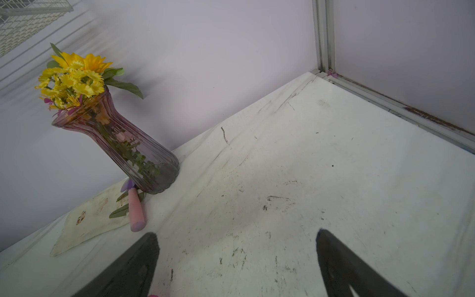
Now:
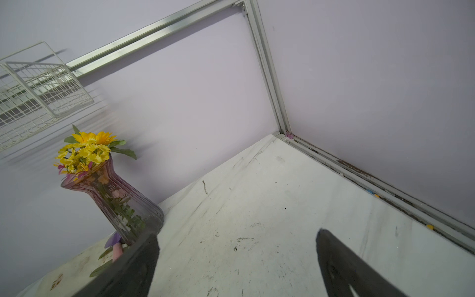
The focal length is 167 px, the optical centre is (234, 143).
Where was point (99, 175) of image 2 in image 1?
[96, 113]
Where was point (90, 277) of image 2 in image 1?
[110, 218]
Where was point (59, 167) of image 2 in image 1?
[45, 101]
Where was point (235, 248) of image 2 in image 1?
[265, 207]
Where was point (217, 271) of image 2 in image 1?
[243, 230]
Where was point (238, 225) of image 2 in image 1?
[267, 180]
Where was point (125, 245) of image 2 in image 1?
[140, 191]
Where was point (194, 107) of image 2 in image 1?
[211, 27]
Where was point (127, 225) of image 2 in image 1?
[139, 172]
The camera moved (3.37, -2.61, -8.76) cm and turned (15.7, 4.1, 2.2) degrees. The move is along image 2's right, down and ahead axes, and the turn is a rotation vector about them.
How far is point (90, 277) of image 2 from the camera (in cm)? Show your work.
Match in image 1: (110, 218)
Lens distortion: small, but non-square pixels can throw off triangulation
Depth ~ 39.6 cm
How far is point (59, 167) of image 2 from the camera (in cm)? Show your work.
Match in image 1: (45, 101)
Lens distortion: small
Corrected for the turn = (45, 101) rotated by (-15.7, -4.1, -2.2) degrees = (20, 154)
Shift in x = 20 - 59 = -39 px
Pixels from centre = 20 - 234 = -214 px
Depth = (focal length * move right - pixels from centre * move ahead) / shift = (167 * 3.37 - (-214) * (-8.76)) / (-39) = (562.79 - 1874.64) / (-39) = -1311.85 / (-39) = 33.6 cm
